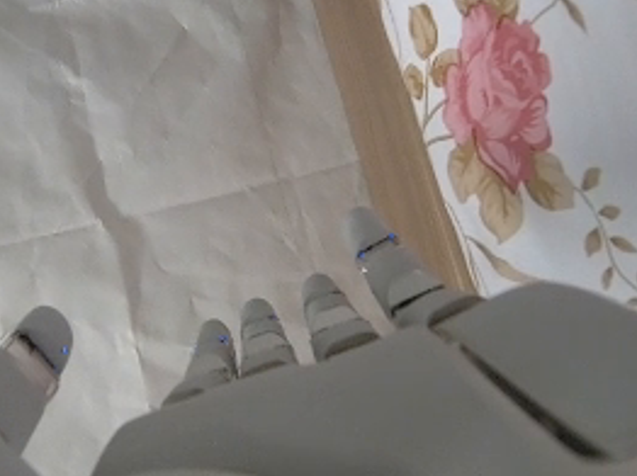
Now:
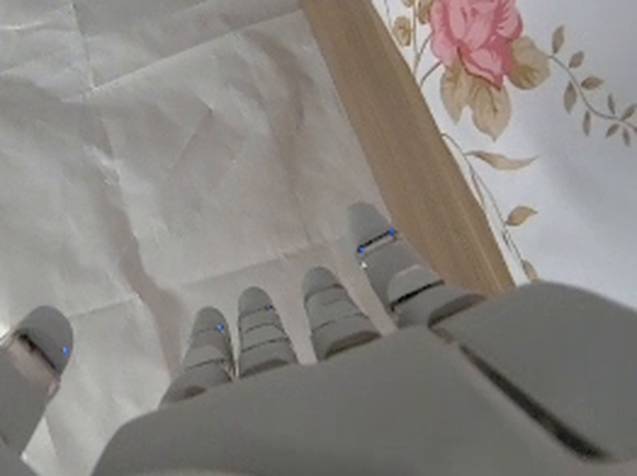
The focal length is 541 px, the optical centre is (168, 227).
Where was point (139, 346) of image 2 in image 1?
[99, 268]
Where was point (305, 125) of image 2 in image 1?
[280, 53]
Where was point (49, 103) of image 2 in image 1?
[16, 10]
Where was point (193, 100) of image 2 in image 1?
[167, 18]
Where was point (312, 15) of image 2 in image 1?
out of view
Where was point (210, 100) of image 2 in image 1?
[185, 19]
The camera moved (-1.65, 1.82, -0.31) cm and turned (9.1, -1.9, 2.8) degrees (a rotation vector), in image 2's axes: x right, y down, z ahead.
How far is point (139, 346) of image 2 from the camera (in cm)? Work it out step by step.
In image 1: (99, 268)
Lens distortion: small, but non-square pixels can throw off triangulation
Depth ≈ 47.6 cm
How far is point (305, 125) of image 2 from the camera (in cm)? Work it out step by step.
In image 1: (280, 53)
Lens distortion: small, but non-square pixels can throw off triangulation
Depth ≈ 55.0 cm
